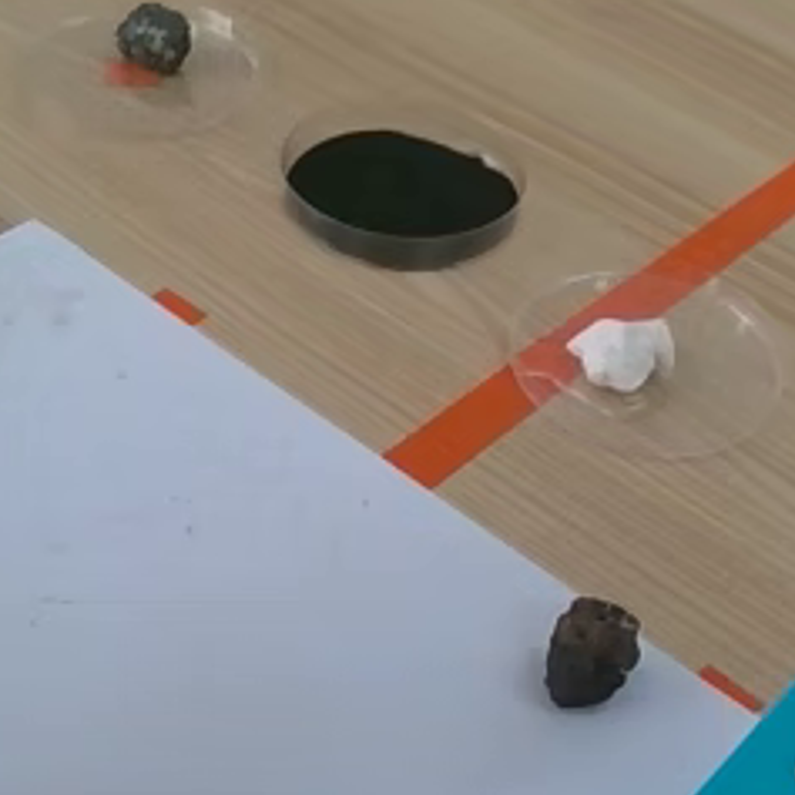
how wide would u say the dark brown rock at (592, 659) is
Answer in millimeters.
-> 24 mm.
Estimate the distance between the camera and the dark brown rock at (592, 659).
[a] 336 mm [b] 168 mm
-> a
